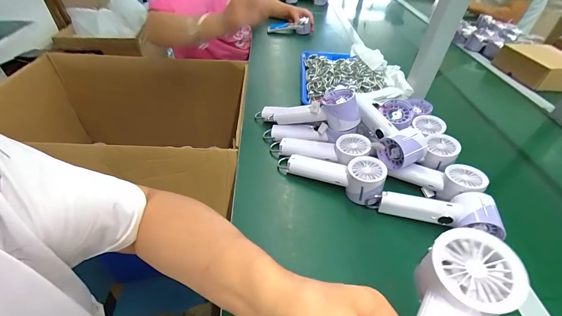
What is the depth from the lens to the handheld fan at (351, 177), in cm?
50.2
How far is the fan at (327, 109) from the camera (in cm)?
57.3
